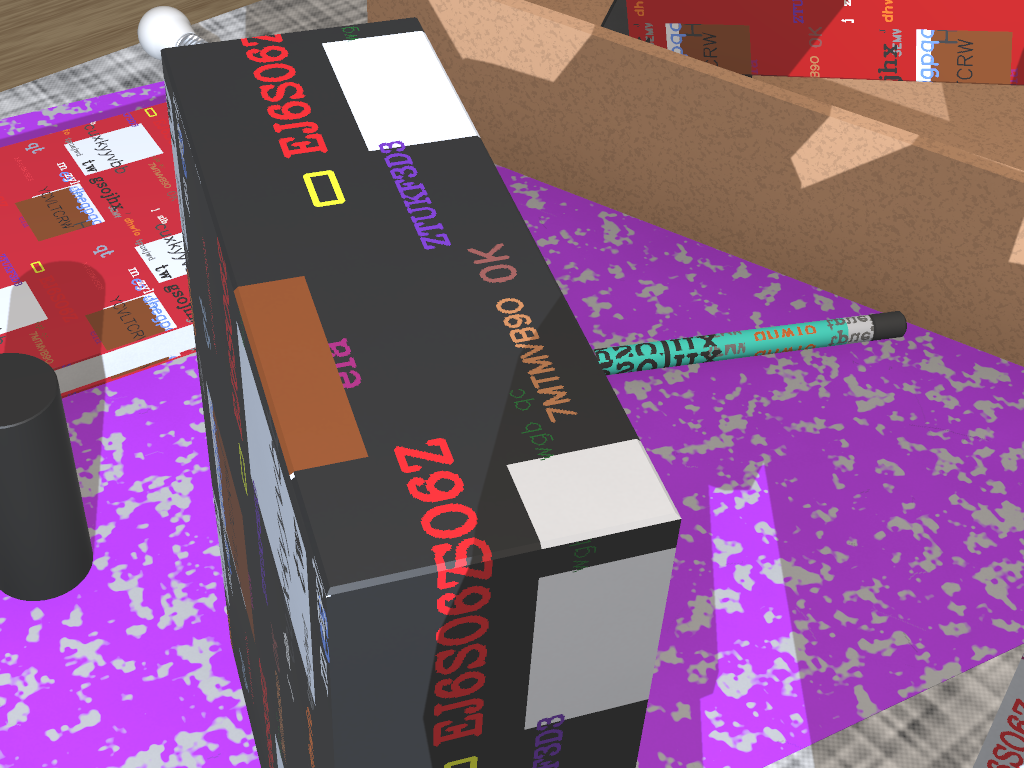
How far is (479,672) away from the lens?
0.844 feet

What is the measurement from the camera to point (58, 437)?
451mm

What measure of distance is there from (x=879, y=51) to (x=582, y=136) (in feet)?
0.405

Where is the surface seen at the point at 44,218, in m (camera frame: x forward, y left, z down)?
(0.598, 0.176, -0.062)

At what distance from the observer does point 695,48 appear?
2.179 ft

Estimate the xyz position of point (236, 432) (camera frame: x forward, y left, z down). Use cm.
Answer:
(32.7, 5.7, 1.0)

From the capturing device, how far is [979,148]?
0.682 m

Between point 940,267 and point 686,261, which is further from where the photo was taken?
point 686,261

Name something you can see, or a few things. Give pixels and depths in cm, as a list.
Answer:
- box (403, 424): 25.7 cm

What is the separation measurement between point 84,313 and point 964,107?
0.393 m

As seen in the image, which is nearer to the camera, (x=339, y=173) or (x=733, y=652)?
(x=339, y=173)

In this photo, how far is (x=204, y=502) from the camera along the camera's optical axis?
0.518m

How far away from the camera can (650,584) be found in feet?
0.839

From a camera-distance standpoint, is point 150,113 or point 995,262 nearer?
point 995,262

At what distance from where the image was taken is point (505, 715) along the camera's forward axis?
268 millimetres

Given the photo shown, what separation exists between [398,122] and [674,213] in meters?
0.321

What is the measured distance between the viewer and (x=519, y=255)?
29.0cm

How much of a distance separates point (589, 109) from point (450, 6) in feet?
0.225
